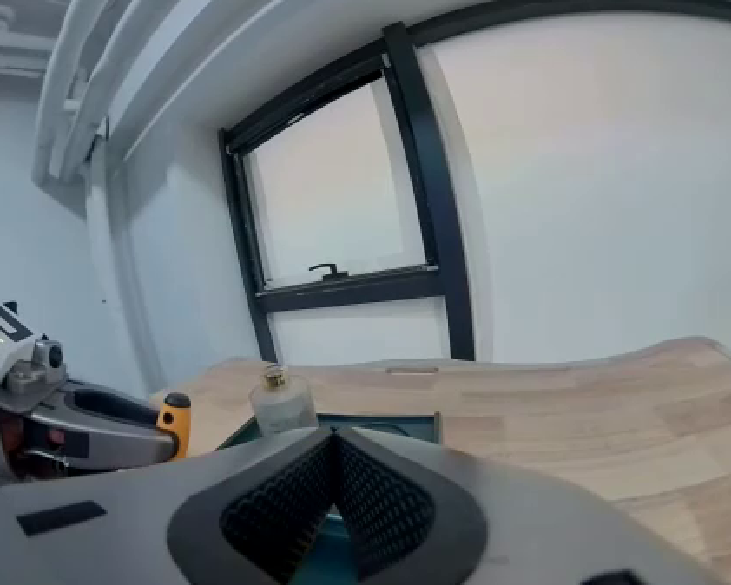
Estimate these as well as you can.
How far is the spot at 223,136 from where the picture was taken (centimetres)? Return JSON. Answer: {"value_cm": 100.8}
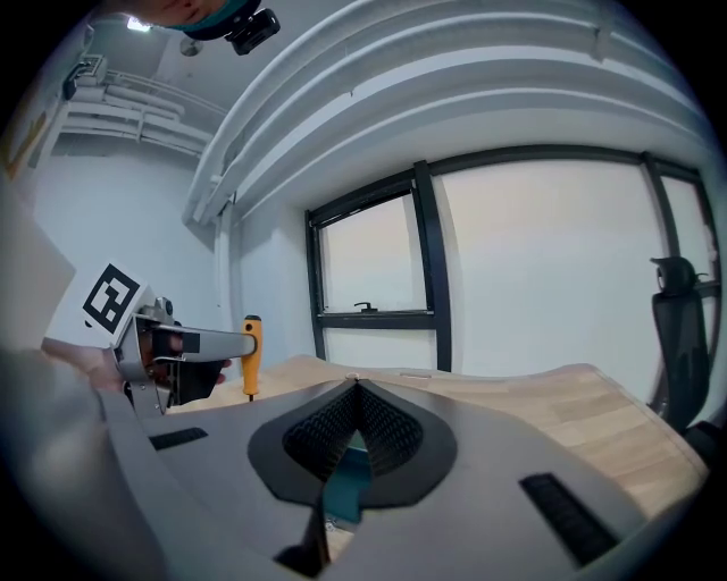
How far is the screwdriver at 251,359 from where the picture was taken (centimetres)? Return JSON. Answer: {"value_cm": 17.2}
